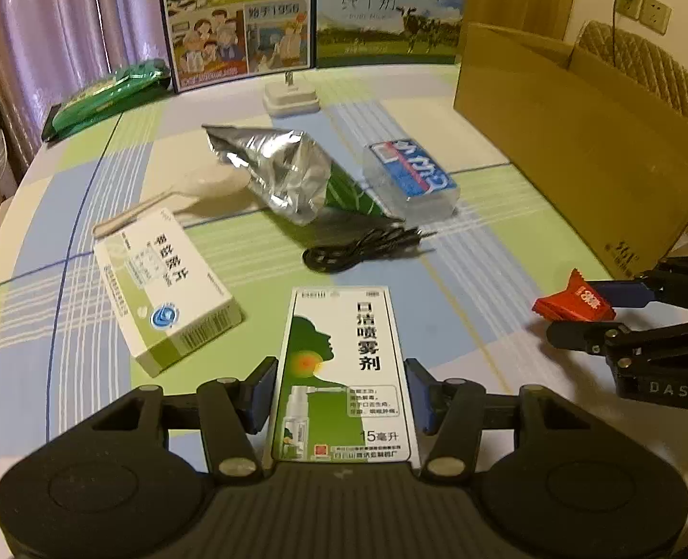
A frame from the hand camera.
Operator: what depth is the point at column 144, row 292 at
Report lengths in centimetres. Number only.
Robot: 20.2
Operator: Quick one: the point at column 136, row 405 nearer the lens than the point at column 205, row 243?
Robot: Yes
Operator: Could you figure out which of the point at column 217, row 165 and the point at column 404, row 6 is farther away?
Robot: point at column 404, row 6
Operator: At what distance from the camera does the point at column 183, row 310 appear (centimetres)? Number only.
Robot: 19.6
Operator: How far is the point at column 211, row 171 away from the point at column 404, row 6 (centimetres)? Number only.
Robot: 44.8
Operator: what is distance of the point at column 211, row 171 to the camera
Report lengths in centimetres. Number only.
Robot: 27.1
